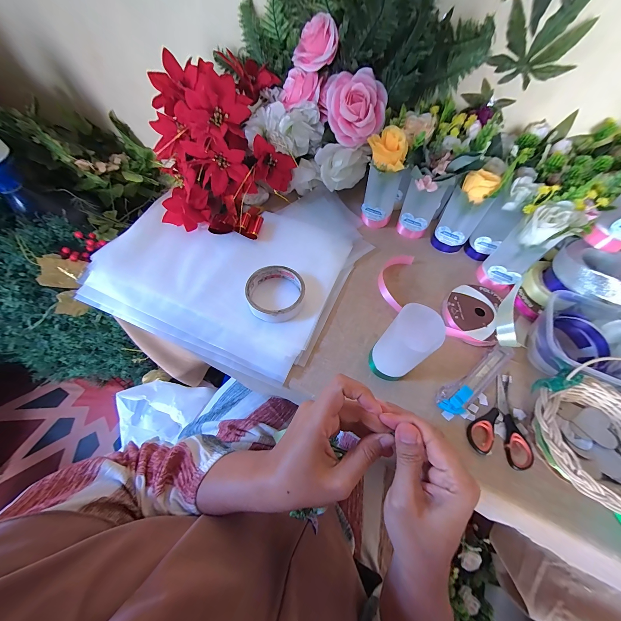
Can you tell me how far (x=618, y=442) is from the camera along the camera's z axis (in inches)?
12.10

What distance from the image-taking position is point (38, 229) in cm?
67.8

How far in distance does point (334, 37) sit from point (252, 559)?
0.65 m

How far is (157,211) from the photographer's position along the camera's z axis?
18.34 inches

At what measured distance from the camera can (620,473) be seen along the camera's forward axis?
0.931ft

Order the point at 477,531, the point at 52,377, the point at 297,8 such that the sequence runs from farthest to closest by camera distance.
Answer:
the point at 52,377, the point at 477,531, the point at 297,8

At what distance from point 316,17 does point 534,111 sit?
360mm

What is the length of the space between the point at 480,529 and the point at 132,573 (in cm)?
75.8

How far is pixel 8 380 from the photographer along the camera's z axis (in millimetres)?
799

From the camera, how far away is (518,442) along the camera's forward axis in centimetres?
31.9

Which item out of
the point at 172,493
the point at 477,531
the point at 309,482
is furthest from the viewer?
the point at 477,531

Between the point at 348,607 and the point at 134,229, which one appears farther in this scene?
the point at 134,229

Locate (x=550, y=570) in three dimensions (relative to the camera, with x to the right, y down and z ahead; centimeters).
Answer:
(44.2, 48.0, 48.9)

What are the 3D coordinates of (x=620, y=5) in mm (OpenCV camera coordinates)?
(359, -353, 307)

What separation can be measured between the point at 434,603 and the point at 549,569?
1.726 feet

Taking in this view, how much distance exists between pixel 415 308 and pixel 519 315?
25.3cm

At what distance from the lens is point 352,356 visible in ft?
1.22

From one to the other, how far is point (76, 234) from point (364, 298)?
0.77m

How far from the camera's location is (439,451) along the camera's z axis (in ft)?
0.65

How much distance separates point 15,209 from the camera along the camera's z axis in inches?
28.74

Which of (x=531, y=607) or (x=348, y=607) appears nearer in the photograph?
(x=348, y=607)

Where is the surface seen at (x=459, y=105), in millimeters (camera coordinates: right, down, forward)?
(246, -341, 439)

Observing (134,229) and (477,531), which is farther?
(477,531)
